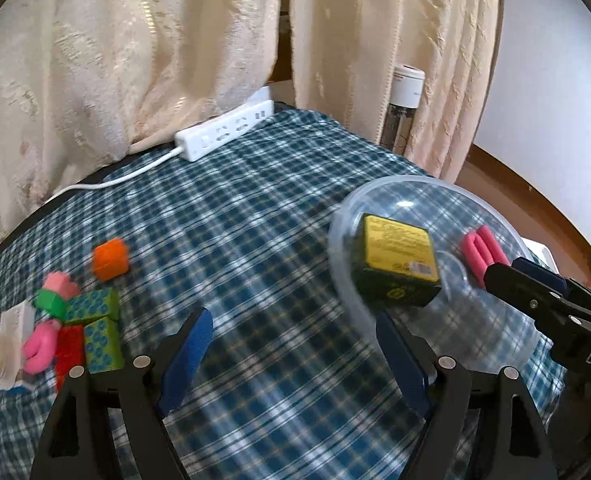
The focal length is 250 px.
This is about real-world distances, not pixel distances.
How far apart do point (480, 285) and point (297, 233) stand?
0.195m

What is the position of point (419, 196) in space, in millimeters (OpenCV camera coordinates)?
(151, -53, 277)

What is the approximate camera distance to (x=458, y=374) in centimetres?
6.1

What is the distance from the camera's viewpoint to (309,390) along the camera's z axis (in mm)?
145

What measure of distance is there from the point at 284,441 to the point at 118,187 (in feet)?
1.231

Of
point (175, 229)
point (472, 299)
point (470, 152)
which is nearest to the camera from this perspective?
point (472, 299)

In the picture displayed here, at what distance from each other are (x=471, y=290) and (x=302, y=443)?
19.8cm

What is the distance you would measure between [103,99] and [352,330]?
392 mm

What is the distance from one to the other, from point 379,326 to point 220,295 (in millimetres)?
132

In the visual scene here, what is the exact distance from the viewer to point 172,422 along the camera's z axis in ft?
0.401

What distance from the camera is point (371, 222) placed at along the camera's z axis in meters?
0.196

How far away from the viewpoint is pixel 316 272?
21.0 cm

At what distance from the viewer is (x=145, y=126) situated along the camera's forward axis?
12.80 inches

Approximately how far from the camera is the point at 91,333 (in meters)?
0.144

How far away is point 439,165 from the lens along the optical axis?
42.91 inches

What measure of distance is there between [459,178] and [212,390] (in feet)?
7.036

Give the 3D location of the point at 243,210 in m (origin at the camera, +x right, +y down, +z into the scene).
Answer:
(-0.054, -0.031, 0.259)

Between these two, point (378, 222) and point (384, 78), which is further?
point (384, 78)

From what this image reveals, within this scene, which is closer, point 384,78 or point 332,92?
point 384,78

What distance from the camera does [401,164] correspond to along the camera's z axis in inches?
12.93

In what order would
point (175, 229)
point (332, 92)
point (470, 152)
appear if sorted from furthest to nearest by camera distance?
point (470, 152)
point (332, 92)
point (175, 229)

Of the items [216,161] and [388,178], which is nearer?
[388,178]

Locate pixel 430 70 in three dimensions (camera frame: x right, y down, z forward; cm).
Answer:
(42.1, -52.9, 56.1)
